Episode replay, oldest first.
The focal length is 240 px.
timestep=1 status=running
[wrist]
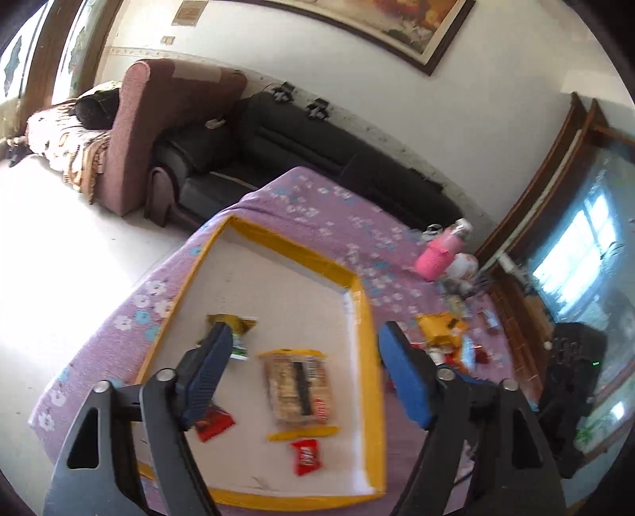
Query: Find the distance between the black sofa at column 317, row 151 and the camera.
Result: 146.5 centimeters
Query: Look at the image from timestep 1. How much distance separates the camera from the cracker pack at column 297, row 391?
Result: 22.1 centimeters
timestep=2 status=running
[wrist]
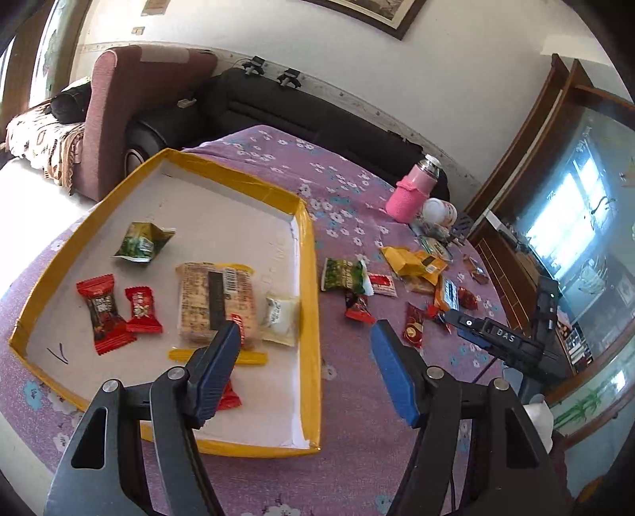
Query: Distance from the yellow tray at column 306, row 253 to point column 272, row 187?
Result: 12.4 centimeters
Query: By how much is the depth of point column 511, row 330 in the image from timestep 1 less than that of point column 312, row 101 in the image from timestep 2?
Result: 40.6 centimeters
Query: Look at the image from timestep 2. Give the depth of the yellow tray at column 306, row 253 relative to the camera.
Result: 28.3 centimeters
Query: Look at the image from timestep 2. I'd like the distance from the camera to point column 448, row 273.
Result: 52.2 centimeters
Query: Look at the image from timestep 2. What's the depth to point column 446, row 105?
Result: 133.9 centimeters
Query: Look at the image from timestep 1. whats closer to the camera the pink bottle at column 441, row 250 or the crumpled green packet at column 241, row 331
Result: The crumpled green packet
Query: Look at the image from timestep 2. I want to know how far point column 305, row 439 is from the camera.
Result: 14.5 centimeters
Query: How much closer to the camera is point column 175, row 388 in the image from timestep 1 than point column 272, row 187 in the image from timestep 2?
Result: 27.5 centimeters
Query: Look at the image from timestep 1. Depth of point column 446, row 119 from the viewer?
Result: 136.1 centimeters
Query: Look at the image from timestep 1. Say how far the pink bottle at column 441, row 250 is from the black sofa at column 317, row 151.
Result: 116.3 centimeters
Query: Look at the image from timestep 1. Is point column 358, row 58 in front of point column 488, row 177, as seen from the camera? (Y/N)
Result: Y
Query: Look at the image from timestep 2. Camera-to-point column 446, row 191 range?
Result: 154.8 centimeters
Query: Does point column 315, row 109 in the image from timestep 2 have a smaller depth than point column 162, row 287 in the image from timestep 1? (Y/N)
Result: N
